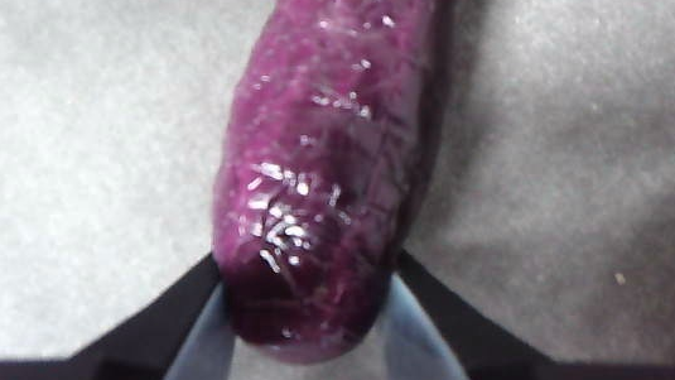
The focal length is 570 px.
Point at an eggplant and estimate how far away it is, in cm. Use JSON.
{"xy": [338, 106], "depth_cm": 10.2}
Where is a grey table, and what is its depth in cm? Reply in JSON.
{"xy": [49, 68], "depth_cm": 15.0}
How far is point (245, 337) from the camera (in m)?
0.106
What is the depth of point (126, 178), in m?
0.145
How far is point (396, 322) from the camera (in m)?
0.107
